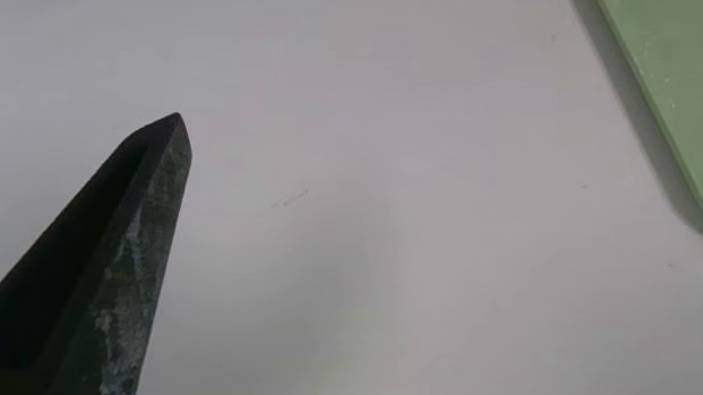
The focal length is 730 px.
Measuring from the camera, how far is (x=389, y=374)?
0.287 meters

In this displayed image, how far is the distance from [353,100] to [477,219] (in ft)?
0.242

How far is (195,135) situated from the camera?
324 millimetres

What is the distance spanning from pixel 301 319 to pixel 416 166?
0.254 feet

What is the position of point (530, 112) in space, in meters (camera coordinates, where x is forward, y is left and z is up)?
(0.298, -0.075, 0.035)

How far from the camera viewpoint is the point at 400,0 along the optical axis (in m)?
0.320

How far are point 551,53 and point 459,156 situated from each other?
6.0 cm

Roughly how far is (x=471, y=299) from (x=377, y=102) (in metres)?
0.092

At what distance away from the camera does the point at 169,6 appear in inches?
13.41

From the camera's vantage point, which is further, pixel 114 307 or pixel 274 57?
pixel 274 57

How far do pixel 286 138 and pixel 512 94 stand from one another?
0.320 feet

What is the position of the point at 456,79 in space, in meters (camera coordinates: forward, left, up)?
(0.307, -0.045, 0.050)

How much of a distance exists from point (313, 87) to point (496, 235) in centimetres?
10.2

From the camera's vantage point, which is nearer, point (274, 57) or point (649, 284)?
point (649, 284)

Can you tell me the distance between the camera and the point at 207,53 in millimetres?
332

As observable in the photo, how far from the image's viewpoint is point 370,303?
294 mm

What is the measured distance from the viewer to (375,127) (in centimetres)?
30.9

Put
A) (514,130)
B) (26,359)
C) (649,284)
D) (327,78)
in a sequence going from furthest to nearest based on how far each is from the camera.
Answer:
(327,78) → (514,130) → (649,284) → (26,359)

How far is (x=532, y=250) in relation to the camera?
28.6 cm

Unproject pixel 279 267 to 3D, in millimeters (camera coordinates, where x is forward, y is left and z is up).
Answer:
(304, 29, -28)

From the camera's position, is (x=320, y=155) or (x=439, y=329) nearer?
(x=439, y=329)

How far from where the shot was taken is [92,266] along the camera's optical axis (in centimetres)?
9.0

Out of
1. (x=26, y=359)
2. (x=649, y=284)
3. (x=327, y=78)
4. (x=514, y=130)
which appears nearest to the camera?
(x=26, y=359)
